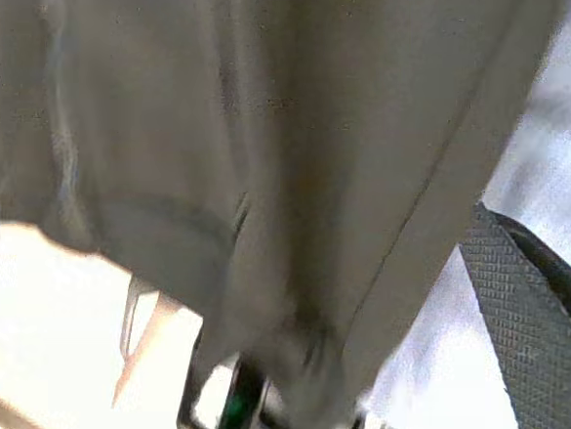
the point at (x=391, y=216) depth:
26.2 cm
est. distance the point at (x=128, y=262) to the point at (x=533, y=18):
24.4 cm
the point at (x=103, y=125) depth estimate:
32.9 cm
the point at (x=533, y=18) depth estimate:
23.0 cm
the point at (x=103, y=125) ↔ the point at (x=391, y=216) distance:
16.2 cm
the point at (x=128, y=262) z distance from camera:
36.9 cm
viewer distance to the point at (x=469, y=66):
23.8 cm
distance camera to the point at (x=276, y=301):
27.6 cm
